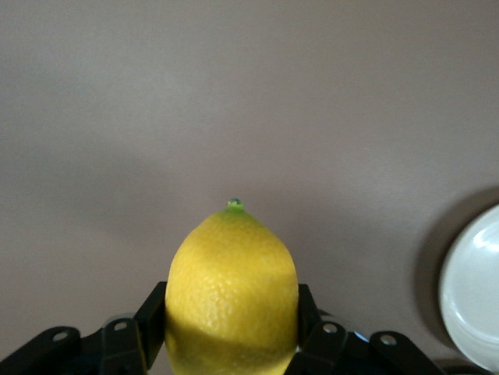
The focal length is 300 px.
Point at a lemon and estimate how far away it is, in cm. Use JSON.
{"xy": [231, 297], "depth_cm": 12.2}
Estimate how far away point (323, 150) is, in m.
0.305
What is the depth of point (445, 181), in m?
0.314
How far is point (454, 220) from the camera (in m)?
0.320
